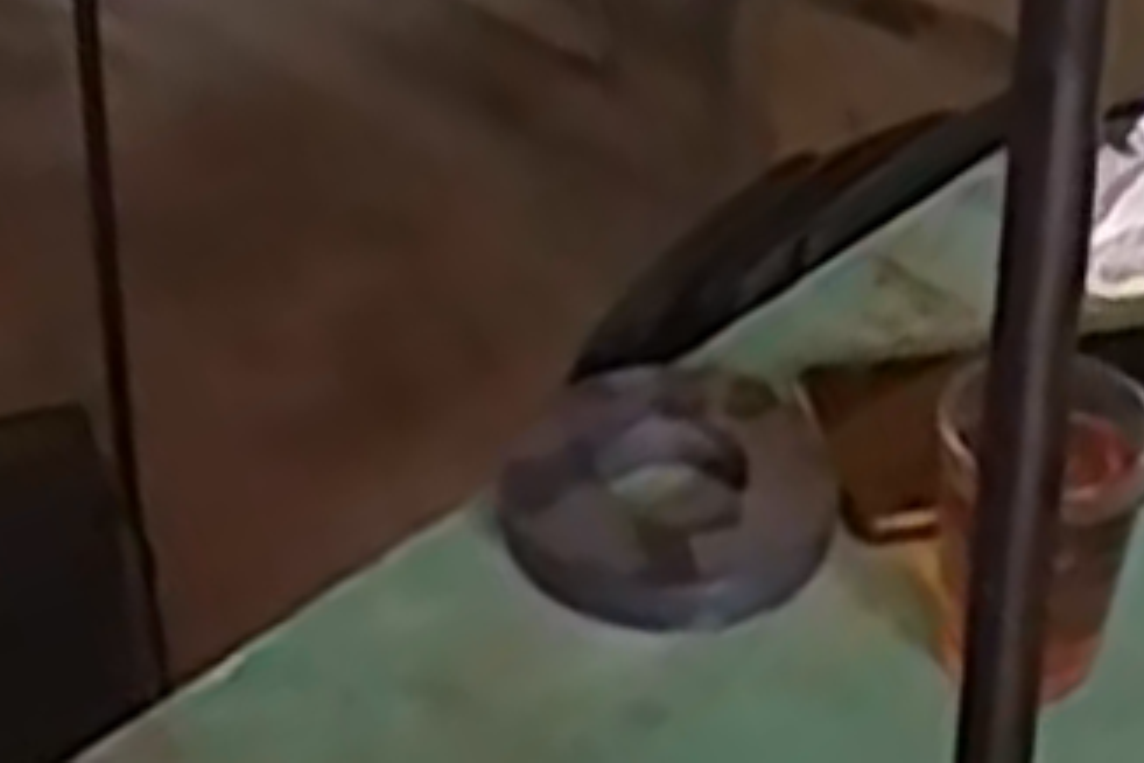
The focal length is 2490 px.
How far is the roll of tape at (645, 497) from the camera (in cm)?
72.6
